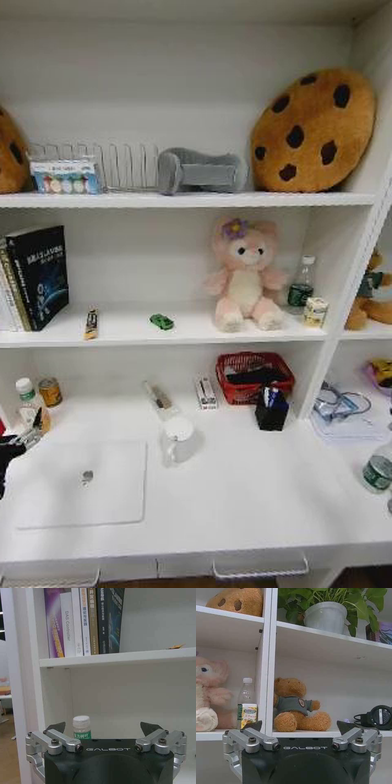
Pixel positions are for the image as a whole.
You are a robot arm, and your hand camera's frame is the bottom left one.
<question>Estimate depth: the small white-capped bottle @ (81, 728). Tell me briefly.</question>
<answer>From the viewpoint of this photo, the small white-capped bottle @ (81, 728) is 0.364 metres away.</answer>
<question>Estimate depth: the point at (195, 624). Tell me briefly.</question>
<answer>From the viewpoint of this photo, the point at (195, 624) is 0.541 metres away.</answer>
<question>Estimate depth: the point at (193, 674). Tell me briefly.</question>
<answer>From the viewpoint of this photo, the point at (193, 674) is 0.561 metres away.</answer>
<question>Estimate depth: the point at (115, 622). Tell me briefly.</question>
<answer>From the viewpoint of this photo, the point at (115, 622) is 0.509 metres away.</answer>
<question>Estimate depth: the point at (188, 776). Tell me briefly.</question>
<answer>From the viewpoint of this photo, the point at (188, 776) is 0.459 metres away.</answer>
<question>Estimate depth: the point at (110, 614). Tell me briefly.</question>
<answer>From the viewpoint of this photo, the point at (110, 614) is 0.451 metres away.</answer>
